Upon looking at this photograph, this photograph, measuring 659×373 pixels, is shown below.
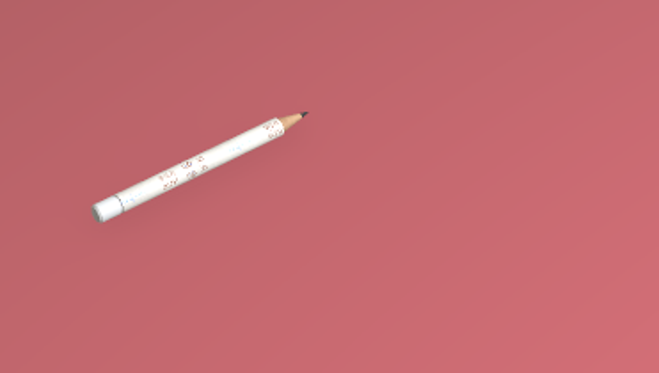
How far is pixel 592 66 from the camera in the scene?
34.72 inches

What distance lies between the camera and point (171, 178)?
0.80 m

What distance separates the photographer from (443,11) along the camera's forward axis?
91.0 cm

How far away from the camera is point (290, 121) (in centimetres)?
83.1
